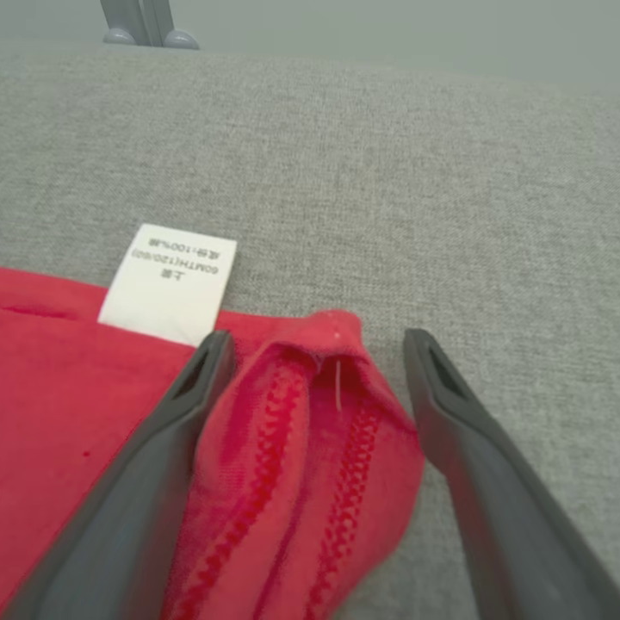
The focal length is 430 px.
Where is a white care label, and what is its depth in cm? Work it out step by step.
Location: (170, 283)
Edges: (117, 269), (223, 296)
Size in the image = √((223 − 117)² + (296 − 269)²) = 109 px
Real size ≈ 2.8 cm
Depth = focal length × real size / size in the image = 430 × 2.8 / 109 = 11.0 cm
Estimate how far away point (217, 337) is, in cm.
9.9
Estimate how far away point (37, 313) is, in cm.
10.6
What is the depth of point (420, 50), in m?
0.450
